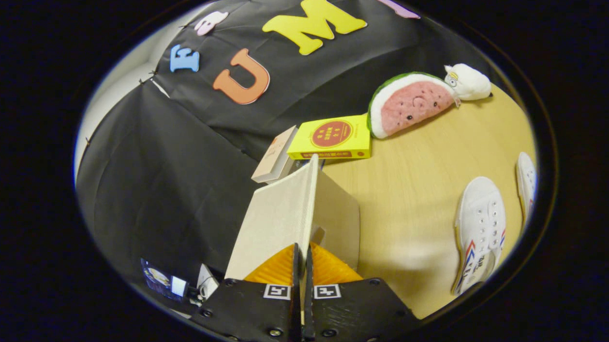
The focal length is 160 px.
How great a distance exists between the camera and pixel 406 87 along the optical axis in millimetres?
267

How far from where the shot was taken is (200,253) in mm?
736

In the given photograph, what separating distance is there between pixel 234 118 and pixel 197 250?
1.030 metres

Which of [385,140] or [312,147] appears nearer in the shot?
[385,140]

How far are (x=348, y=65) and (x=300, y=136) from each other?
402 millimetres

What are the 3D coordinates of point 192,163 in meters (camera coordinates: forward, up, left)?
(0.793, 0.062, 0.706)

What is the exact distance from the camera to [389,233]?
238mm

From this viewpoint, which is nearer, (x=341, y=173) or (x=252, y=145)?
(x=341, y=173)

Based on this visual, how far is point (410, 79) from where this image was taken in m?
0.252

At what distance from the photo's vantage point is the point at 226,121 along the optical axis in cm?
83.2

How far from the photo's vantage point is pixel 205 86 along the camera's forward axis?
655mm

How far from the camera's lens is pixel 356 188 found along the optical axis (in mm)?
381

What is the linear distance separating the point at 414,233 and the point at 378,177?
0.187 metres

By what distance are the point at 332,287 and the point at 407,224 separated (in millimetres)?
237

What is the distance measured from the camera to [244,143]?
0.960 m

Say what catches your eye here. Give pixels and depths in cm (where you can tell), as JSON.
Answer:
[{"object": "white plush", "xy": [468, 82]}, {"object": "yellow box", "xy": [332, 137], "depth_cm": 46.6}, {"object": "beige storage-box lid", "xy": [278, 219]}, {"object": "watermelon plush", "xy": [410, 104], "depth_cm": 28.5}, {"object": "wooden table", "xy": [409, 190], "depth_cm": 26.7}, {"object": "pale book", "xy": [274, 155], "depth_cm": 58.6}]

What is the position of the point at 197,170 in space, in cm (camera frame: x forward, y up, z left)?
(81.0, 0.6, 67.0)

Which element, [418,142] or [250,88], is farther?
[250,88]
